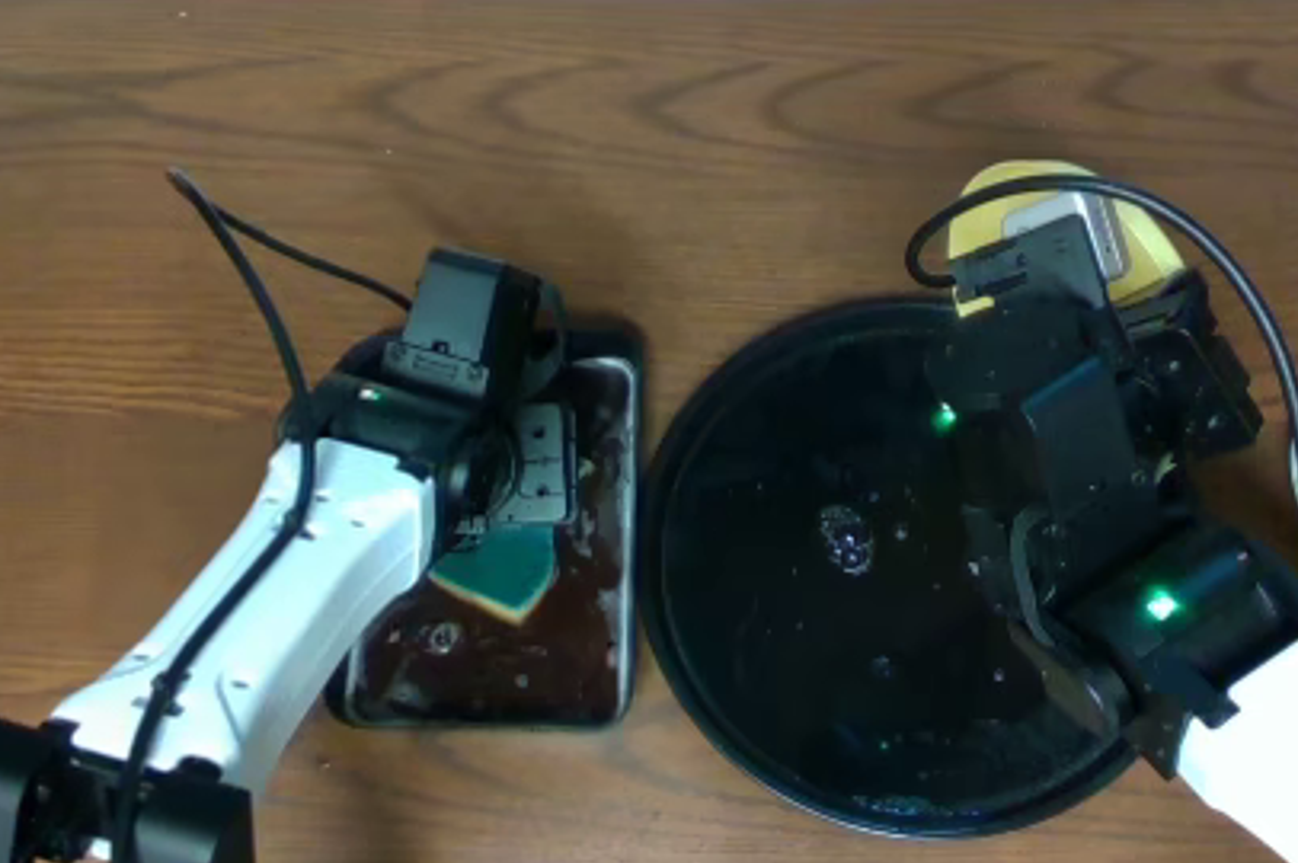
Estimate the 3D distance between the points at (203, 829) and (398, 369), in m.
0.286
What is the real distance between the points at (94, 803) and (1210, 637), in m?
0.374
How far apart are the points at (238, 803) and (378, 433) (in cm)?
20.2
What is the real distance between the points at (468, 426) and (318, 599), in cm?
12.5
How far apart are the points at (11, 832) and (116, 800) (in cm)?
3.4
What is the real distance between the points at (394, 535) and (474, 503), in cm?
7.2
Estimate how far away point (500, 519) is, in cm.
78.6
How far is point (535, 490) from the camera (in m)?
0.784
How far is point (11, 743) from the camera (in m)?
0.440
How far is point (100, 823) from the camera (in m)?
0.468
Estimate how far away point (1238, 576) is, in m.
0.514
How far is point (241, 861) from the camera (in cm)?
44.6
